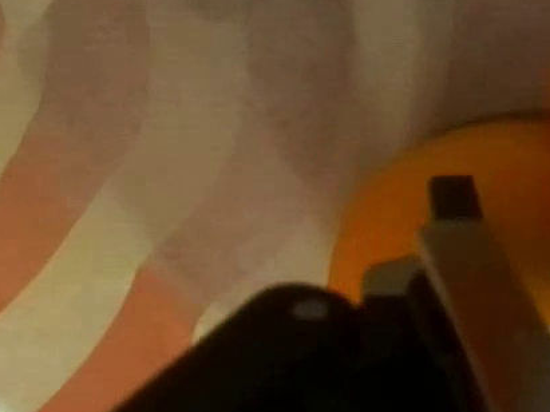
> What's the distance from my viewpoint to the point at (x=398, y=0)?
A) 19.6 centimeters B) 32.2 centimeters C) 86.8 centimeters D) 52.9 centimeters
A
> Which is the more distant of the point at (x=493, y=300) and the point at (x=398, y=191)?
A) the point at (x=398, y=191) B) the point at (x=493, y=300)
A
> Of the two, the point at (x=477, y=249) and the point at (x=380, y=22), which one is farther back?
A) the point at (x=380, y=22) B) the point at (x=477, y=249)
A
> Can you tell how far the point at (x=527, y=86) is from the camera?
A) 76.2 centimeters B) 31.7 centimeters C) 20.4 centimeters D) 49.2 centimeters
C
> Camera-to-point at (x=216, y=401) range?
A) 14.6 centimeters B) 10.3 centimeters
B
